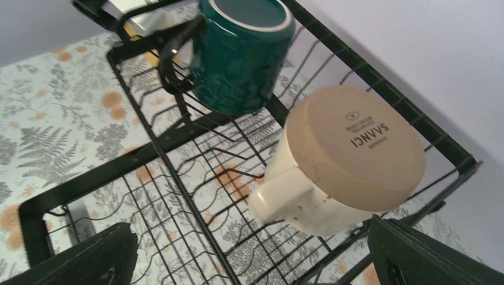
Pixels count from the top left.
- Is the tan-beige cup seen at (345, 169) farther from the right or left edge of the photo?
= left
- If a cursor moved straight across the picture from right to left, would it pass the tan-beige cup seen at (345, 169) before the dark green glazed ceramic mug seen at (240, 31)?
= yes
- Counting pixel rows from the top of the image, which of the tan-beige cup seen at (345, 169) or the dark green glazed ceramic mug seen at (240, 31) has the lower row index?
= the dark green glazed ceramic mug
